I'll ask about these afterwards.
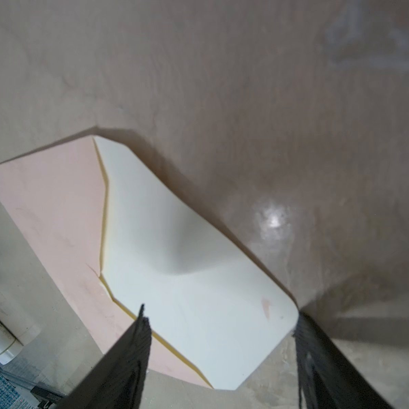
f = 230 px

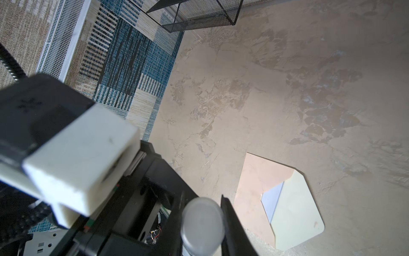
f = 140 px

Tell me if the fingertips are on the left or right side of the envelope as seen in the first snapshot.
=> right
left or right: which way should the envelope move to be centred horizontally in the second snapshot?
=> left
